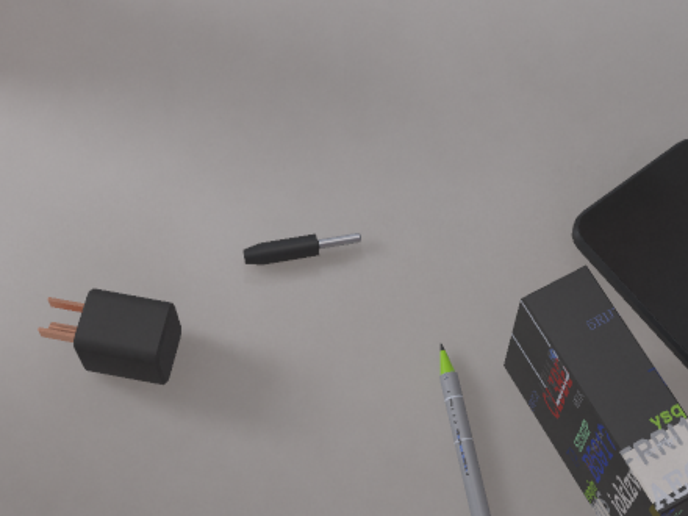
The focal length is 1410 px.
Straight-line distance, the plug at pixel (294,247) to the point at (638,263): 140 millimeters.
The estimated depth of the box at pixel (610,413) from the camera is 477 millimeters.
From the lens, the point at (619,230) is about 574 millimeters away.
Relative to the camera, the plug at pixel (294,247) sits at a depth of 571 millimeters.
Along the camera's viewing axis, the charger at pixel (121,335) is 533 millimeters out.
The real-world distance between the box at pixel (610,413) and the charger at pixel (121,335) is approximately 185 millimeters.
